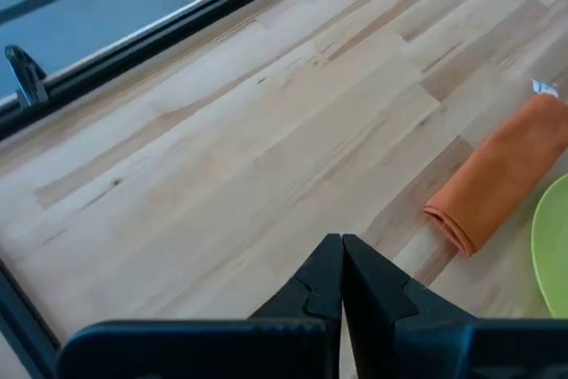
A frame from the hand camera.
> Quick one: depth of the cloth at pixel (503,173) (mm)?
388 mm
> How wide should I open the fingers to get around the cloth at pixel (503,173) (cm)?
7.6 cm
